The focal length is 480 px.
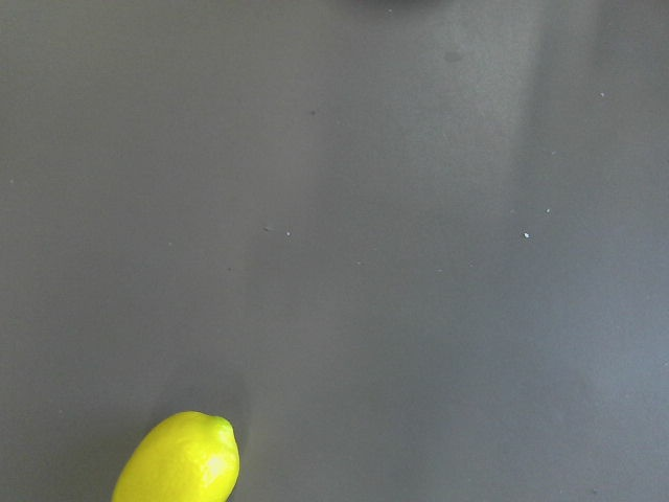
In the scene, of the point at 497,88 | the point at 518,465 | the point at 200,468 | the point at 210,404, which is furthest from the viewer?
the point at 497,88

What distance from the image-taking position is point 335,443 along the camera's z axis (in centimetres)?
32.3

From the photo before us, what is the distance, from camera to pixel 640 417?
309 millimetres

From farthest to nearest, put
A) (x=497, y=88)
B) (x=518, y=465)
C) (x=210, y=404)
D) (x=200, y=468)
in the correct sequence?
(x=497, y=88)
(x=210, y=404)
(x=518, y=465)
(x=200, y=468)

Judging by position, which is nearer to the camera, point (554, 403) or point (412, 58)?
point (554, 403)

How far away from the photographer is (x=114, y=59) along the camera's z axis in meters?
0.389

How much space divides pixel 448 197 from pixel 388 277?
0.238 feet

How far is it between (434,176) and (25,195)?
313mm

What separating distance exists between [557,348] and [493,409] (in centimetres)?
5.9

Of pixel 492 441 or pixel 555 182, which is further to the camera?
pixel 555 182

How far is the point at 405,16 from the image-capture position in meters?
0.374

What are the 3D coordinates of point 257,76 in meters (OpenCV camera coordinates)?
(-0.061, -0.134, 0.375)

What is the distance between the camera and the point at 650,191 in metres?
0.334

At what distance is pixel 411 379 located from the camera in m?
0.326

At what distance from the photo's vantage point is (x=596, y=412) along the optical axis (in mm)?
312

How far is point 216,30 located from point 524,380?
34.7cm

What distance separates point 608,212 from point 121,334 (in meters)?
0.354

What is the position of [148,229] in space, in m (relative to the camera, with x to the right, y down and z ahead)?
(-0.140, -0.015, 0.361)

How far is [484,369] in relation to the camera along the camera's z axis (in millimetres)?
323

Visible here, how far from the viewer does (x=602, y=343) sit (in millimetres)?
319

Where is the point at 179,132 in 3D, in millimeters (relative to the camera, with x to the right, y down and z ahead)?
(-121, -90, 373)

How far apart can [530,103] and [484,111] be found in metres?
0.034

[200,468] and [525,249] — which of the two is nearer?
[200,468]
